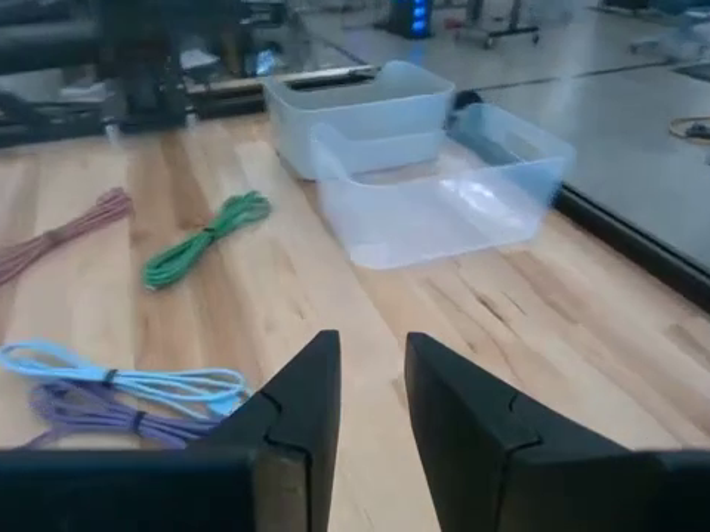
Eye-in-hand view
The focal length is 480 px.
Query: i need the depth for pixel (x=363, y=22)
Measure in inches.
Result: 201.0 inches
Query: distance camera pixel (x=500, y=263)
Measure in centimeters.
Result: 41.0 centimeters
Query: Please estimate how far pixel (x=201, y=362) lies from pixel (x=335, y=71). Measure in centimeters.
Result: 65.1 centimeters
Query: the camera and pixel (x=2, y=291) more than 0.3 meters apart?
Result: Yes
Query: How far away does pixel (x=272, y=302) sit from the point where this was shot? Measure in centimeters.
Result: 36.6 centimeters
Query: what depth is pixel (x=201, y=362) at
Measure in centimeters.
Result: 31.6 centimeters
